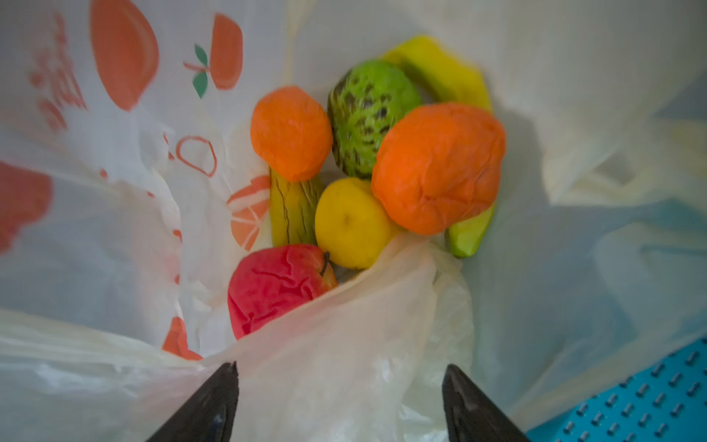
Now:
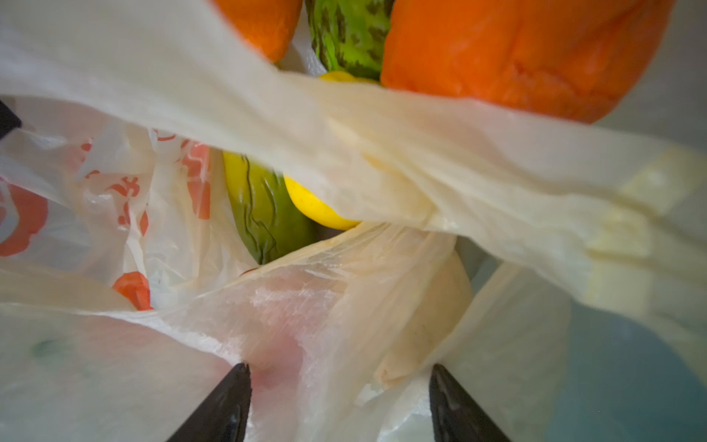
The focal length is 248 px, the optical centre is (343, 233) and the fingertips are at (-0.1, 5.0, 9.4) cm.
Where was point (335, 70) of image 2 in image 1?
[352, 177]
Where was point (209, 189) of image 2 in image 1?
[256, 235]
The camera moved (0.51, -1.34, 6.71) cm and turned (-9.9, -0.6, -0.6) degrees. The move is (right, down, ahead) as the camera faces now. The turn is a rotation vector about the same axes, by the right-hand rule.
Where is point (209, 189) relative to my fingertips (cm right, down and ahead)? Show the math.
Match in image 1: (256, 235)
Lens distortion: small
With the camera's turn undone = (256, 235) rotated by (9.9, 0.6, 0.6) degrees = (258, 191)
Shift in x = 258 - 209 = 49 px
Pixels from centre = 258 - 343 = -85 px
Depth = (focal length * move right - pixels from centre * move ahead) / shift = (248 * 0.51 - (-85) * 6.71) / 49 = (126.48 - (-570.35)) / 49 = 696.83 / 49 = 14.2 cm
Right of the camera ~ -7.7 cm
Down from the camera ~ -2.3 cm
From the fingertips = (right, down, depth) - fingertips = (-7.7, -2.3, 14.2) - (-0.1, 5.0, 9.4) = (-7.6, -7.3, 4.8) cm
Is that point where the fingertips would close? no
